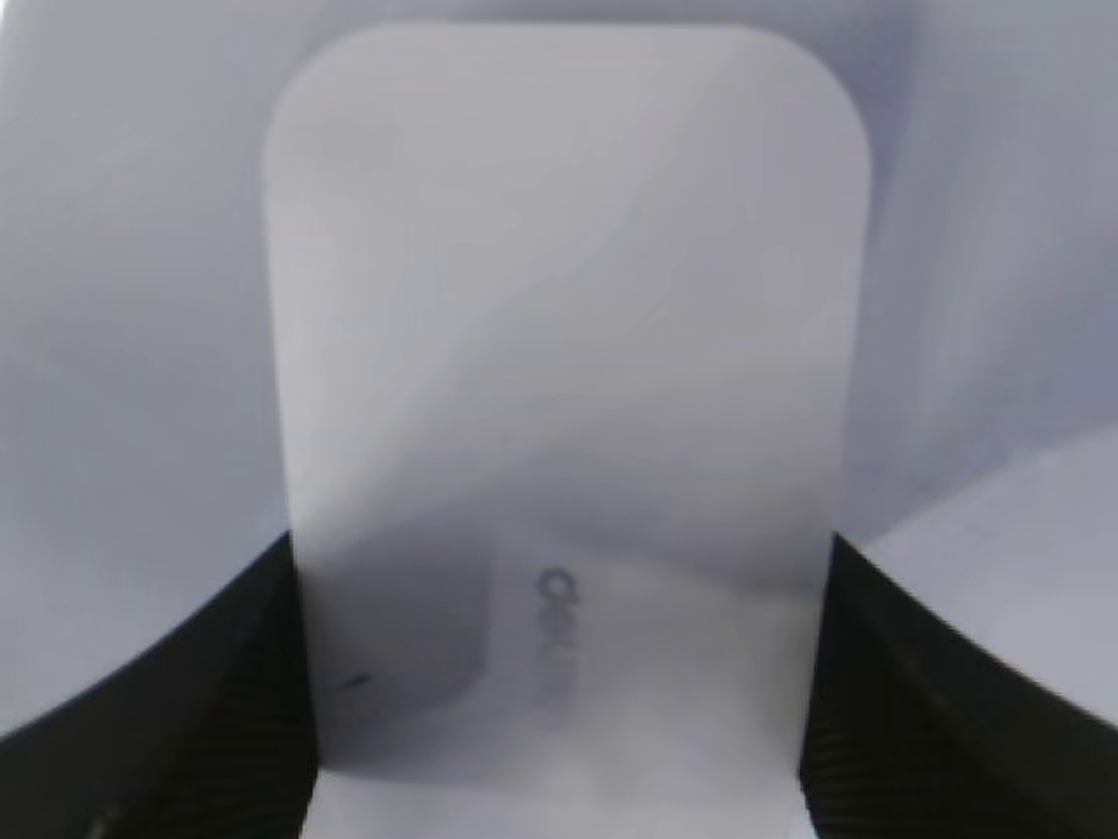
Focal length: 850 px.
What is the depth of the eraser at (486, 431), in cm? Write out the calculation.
Actual size ≈ 6.0 cm
Endpoints: (282, 431), (842, 431)
Size in pixels = 842 - 282 = 560 px
Distance from the camera = focal length * actual size / size in pixels = 850 * 6.0 / 560 = 9.1 cm
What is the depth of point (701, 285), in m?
0.086
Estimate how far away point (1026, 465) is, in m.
0.135
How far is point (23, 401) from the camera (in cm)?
13.9
